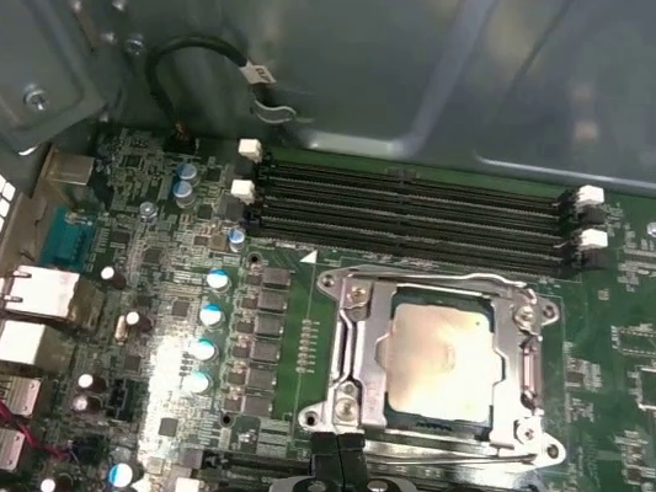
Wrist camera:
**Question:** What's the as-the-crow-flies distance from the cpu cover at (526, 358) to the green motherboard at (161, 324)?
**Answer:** Roughly 146mm

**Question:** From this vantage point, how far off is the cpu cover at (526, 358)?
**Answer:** Roughly 195mm

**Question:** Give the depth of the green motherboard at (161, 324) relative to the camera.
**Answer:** Roughly 193mm

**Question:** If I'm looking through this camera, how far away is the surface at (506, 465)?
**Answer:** Roughly 183mm

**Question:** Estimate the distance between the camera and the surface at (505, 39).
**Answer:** Roughly 163mm

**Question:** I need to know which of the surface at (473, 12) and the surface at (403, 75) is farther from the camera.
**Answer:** The surface at (403, 75)

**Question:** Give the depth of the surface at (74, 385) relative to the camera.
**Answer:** Roughly 180mm

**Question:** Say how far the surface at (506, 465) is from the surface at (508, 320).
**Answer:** Roughly 56mm

